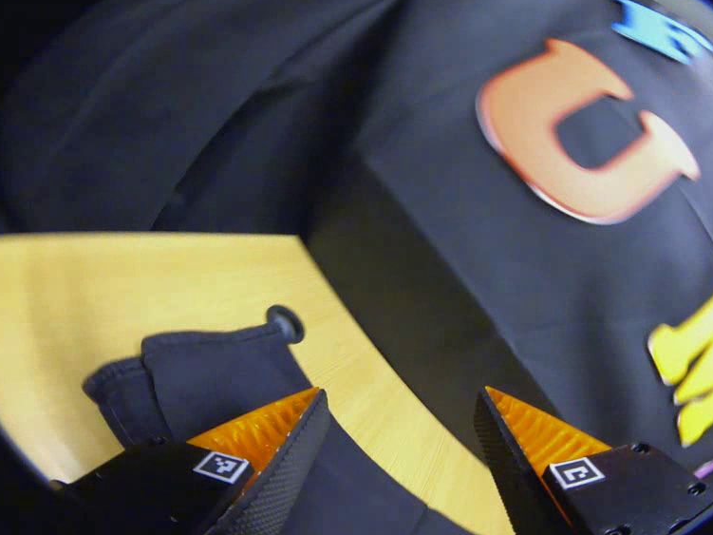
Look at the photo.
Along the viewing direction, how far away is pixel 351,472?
approx. 232 millimetres

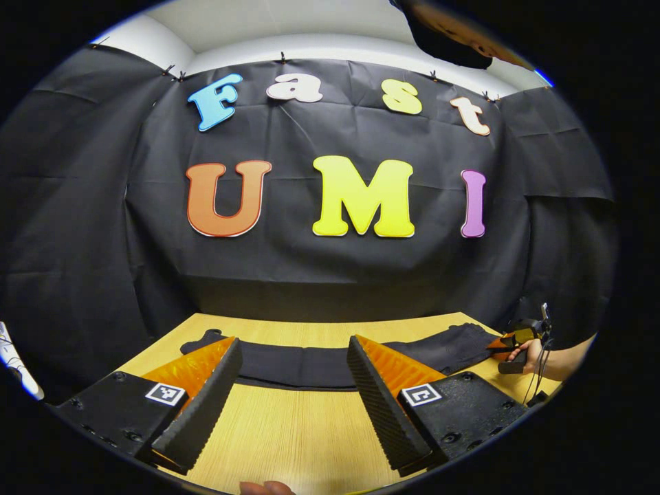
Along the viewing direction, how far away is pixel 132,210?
approx. 568 millimetres

